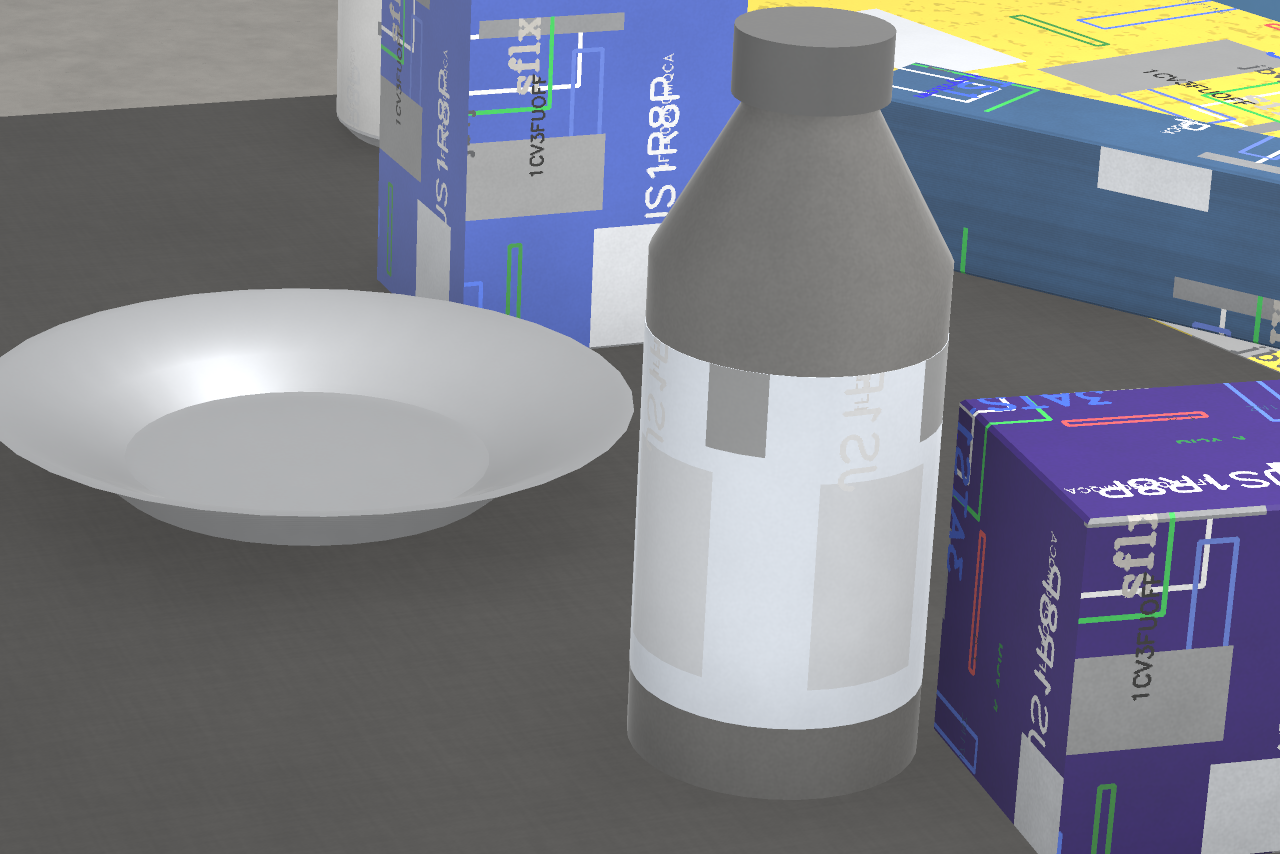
nearest to cam (the bottle @ <790, 431>|the spot at pixel <240, 333>) ... bottle @ <790, 431>
measured depth of the plate @ <308, 410> (inches) ... 33.9
lens-to-spot at pixel <942, 220> distance (inches) ... 39.0
the spot at pixel <947, 218> z-depth (inches) ... 39.0
the spot at pixel <510, 359> distance to camera (inches) ... 34.2
camera-to-spot at pixel <725, 191> distance (inches) ... 25.9
the spot at pixel <13, 467> depth estimate (inches) ... 32.6
